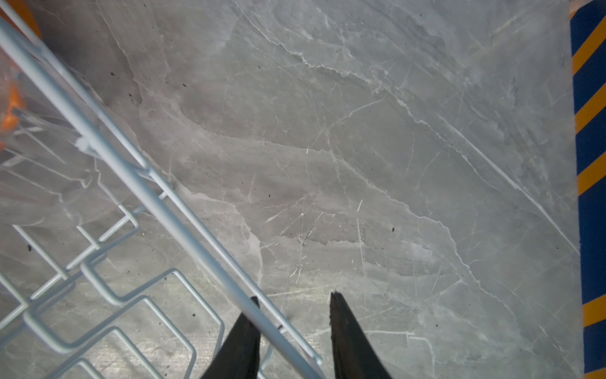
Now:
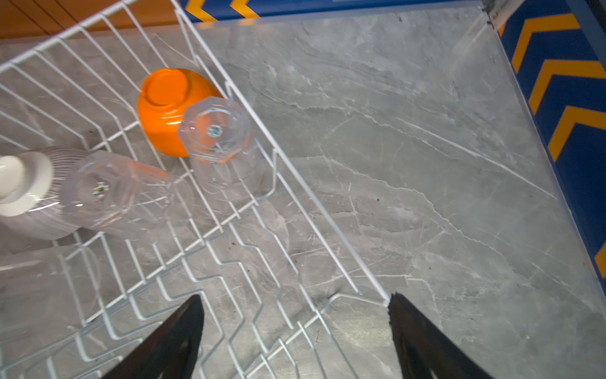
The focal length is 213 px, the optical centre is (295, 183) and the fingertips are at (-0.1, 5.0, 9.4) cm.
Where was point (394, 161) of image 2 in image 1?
[423, 177]
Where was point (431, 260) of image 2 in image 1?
[440, 315]
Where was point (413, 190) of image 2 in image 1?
[437, 223]
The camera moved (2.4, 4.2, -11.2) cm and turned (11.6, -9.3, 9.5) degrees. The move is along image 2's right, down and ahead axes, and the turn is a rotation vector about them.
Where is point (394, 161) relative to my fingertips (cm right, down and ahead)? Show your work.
Same point in image 1: (423, 177)
Lens distortion: small
With the camera's turn undone = (423, 177) rotated by (-11.6, 9.3, -9.5) degrees = (477, 195)
Disparity in x = 477 − 394 = 83 px
Pixels from centre = 477 − 295 = 182 px
Depth = (focal length × move right − pixels from centre × move ahead) / disparity = (213 × 2.4 − 182 × (-11.2)) / 83 = (511.2 − (-2038.4)) / 83 = 2549.6 / 83 = 30.7 cm
Right of the camera ≈ 14.2 cm
Down from the camera ≈ -3.0 cm
Offset = (right, down, depth) − fingertips = (14.2, -3.0, 30.7) − (-0.1, 5.0, 9.4) = (14.3, -8.0, 21.3) cm
If I closed now, would that point be between the fingertips? no
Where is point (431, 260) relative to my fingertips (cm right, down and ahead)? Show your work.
Same point in image 1: (440, 315)
Lens distortion: small
With the camera's turn undone = (440, 315) rotated by (-11.6, 9.3, -9.5) degrees = (564, 374)
Disparity in x = 564 − 431 = 133 px
Pixels from centre = 564 − 295 = 269 px
Depth = (focal length × move right − pixels from centre × move ahead) / disparity = (213 × 2.4 − 269 × (-11.2)) / 133 = (511.2 − (-3012.8)) / 133 = 3524 / 133 = 26.5 cm
Right of the camera ≈ 16.9 cm
Down from the camera ≈ 9.0 cm
Offset = (right, down, depth) − fingertips = (16.9, 9.0, 26.5) − (-0.1, 5.0, 9.4) = (17.0, 4.0, 17.1) cm
If I closed now, would that point be between the fingertips? no
